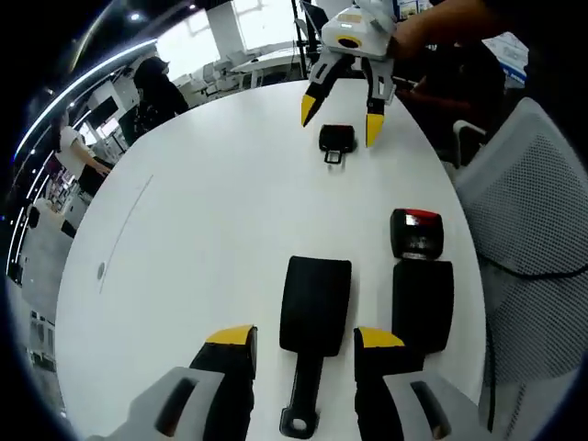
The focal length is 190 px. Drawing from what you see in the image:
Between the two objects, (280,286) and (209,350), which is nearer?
(209,350)

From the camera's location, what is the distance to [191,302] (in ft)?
0.583

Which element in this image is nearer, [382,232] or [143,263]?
[382,232]

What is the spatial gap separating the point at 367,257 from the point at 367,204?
0.064 meters

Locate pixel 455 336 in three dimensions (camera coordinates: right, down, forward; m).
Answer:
(0.141, 0.095, 0.119)

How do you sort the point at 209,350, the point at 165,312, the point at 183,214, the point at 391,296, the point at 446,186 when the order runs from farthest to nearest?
1. the point at 183,214
2. the point at 446,186
3. the point at 165,312
4. the point at 391,296
5. the point at 209,350

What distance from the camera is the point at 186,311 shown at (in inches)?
6.80

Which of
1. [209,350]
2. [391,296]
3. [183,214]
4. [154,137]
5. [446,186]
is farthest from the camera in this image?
[154,137]

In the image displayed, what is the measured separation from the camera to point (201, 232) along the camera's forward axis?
0.224 meters

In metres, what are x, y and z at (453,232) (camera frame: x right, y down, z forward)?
(0.169, -0.001, 0.171)

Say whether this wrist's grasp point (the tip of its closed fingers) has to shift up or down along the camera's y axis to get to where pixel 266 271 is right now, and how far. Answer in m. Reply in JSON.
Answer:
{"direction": "up", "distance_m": 0.022}

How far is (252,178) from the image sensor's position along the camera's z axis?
0.259 m

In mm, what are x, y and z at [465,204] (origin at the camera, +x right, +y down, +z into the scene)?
(218, -39, 191)

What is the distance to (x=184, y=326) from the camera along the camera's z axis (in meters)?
0.164

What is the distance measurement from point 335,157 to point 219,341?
242mm

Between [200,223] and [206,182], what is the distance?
84 mm

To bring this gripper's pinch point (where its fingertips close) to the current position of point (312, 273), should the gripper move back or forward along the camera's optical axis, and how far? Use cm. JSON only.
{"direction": "forward", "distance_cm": 2.9}

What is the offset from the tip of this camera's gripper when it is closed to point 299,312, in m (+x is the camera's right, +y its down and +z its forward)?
(-0.006, -0.001, 0.018)

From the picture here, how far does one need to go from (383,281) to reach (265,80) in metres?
2.461

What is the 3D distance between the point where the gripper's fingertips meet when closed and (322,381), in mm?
66

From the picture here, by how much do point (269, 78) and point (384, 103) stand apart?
2388mm

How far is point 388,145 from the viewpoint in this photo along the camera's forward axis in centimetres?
25.8

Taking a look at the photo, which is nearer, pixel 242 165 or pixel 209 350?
pixel 209 350

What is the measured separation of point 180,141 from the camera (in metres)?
0.410

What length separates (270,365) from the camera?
0.139 metres

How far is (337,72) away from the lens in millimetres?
194

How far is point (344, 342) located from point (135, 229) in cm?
37.6
